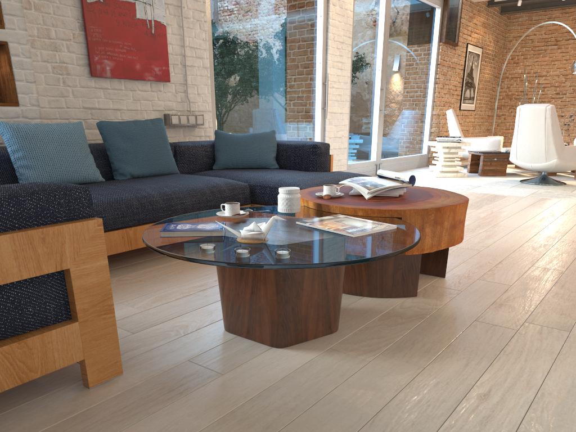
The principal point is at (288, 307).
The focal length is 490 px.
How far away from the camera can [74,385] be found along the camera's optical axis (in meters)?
1.61

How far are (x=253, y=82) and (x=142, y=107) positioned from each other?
1.55 m

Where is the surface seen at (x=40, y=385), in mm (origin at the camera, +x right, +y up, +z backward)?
(-811, -255, -1609)

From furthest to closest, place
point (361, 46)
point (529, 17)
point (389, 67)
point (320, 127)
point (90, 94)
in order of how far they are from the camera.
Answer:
point (529, 17) → point (389, 67) → point (361, 46) → point (320, 127) → point (90, 94)

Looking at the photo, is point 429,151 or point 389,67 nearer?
point 389,67

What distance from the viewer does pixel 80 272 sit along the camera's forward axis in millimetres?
1466

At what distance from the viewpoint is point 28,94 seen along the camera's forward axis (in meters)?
3.19

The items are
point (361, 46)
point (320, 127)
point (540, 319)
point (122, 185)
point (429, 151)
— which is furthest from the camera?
point (429, 151)

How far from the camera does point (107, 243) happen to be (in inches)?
106

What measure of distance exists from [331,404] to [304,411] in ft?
0.30

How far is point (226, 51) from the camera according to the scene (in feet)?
15.7

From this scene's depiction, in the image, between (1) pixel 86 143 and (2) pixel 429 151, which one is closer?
(1) pixel 86 143

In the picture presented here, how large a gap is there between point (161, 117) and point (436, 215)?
296 cm

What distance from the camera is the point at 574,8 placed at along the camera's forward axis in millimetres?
10142

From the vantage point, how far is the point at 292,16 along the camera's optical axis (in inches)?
214

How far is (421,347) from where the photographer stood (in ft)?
6.16

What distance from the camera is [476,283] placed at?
2.60 m

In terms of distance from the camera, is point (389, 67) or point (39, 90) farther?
point (389, 67)

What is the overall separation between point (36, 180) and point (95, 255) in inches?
69.2

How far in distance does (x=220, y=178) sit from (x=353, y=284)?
1541mm

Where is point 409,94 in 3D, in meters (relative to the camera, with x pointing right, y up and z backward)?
(2.01, 3.51, -8.08)

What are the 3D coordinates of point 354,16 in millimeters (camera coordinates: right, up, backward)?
(842, 3705, -6247)

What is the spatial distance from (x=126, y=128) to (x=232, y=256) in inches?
91.3
